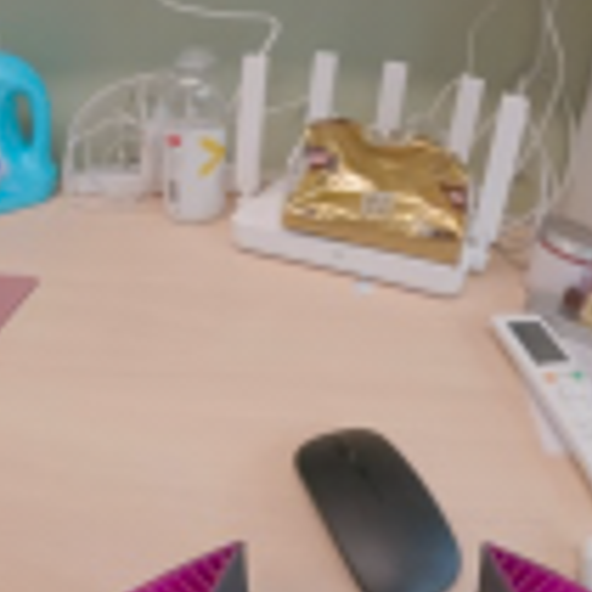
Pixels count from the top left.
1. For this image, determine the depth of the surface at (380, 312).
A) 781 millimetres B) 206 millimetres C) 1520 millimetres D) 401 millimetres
D)
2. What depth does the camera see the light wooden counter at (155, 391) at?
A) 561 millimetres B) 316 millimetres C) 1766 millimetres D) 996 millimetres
B)
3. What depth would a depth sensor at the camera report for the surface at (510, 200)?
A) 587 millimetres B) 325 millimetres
A)
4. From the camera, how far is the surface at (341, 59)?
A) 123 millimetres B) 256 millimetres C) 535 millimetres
C)
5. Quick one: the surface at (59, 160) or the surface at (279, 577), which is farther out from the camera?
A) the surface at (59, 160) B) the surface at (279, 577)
A)
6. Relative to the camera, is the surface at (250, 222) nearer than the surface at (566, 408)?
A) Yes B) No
B)
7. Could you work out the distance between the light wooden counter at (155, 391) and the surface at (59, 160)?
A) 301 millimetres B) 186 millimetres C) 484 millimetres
C)
